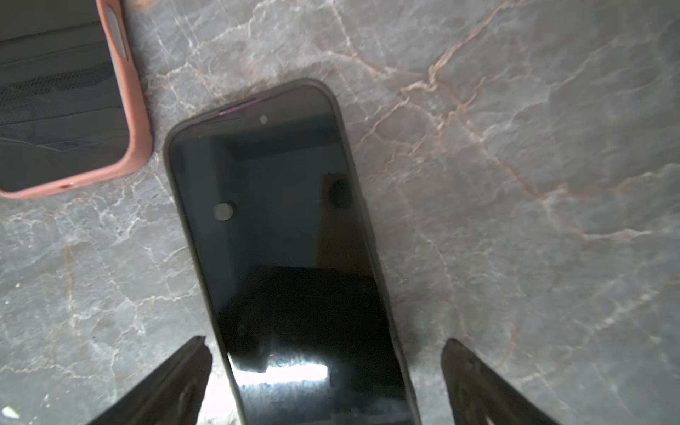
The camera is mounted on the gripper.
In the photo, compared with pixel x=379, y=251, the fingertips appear lower.
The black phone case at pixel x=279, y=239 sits 99 mm from the camera.
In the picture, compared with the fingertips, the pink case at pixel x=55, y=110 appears higher.
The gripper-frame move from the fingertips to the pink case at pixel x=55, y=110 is 115 mm to the left, 79 mm up and 44 mm forward.
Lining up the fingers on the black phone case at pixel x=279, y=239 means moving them 21 mm to the left and 35 mm up.
